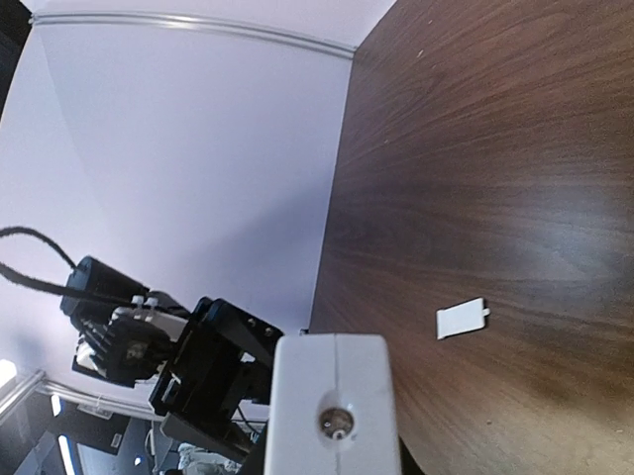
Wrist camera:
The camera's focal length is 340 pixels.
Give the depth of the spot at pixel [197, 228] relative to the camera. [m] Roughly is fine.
That's 0.75 m.
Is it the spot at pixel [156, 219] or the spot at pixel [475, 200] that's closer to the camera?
That would be the spot at pixel [475, 200].
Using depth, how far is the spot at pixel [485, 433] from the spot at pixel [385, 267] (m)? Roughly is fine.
Best guess: 0.25 m.
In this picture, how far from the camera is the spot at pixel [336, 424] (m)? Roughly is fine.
Looks like 0.06 m.
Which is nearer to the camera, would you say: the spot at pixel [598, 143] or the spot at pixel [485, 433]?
Pretty sure it's the spot at pixel [598, 143].
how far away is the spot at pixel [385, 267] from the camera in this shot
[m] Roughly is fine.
Maybe 0.43 m.
